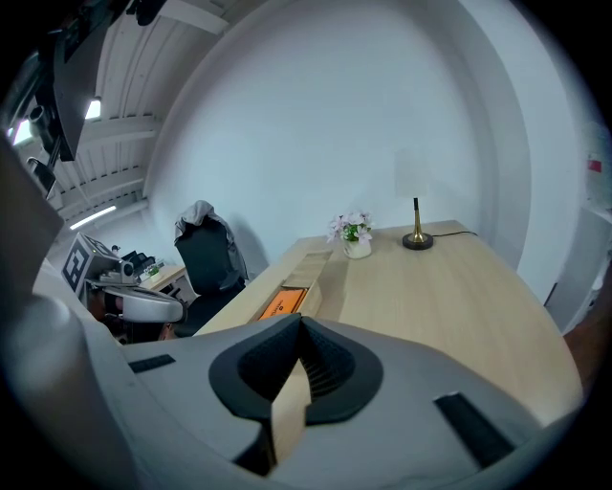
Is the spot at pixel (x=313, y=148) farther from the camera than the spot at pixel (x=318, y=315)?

yes

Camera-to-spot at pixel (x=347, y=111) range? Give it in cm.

~60.3 cm

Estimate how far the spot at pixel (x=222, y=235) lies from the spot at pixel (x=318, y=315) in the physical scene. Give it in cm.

~110.9 cm

